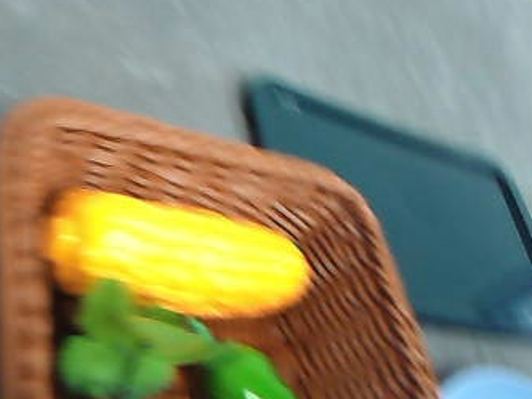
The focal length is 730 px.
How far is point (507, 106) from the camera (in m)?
0.703
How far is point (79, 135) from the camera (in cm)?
29.2
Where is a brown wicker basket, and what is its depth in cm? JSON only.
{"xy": [348, 346], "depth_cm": 34.8}
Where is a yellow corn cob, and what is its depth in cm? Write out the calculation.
Location: (194, 261)
Edge pixels: (168, 308), (186, 207)
Apparent size = √((186 − 168)² + (308 − 207)²) = 103 px
Real size ≈ 4.2 cm
Distance = focal length × real size ÷ apparent size = 730 × 4.2 ÷ 103 = 29.8 cm
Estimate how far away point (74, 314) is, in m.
0.283
